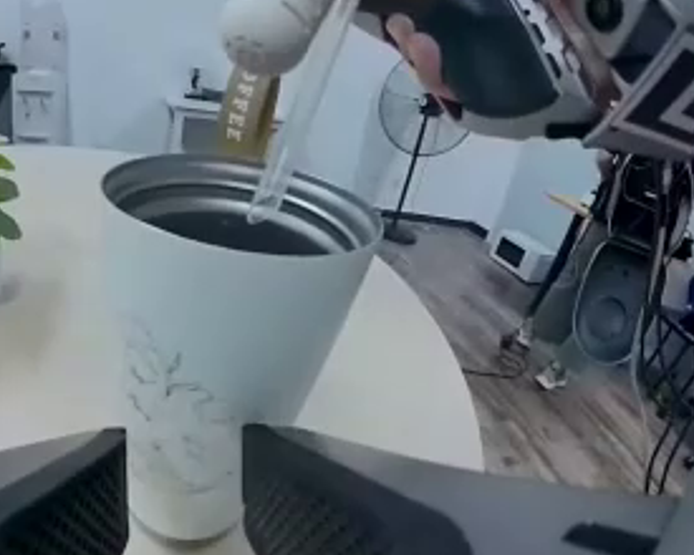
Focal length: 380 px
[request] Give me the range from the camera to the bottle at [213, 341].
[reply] Approx. 8.4 centimetres
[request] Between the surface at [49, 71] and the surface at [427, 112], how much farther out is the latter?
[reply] Approx. 126.7 centimetres
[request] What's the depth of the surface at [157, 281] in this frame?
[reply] Approx. 7.6 centimetres
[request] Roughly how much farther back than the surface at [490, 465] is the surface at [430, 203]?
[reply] Approx. 221.1 centimetres
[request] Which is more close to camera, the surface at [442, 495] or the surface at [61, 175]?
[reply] The surface at [442, 495]
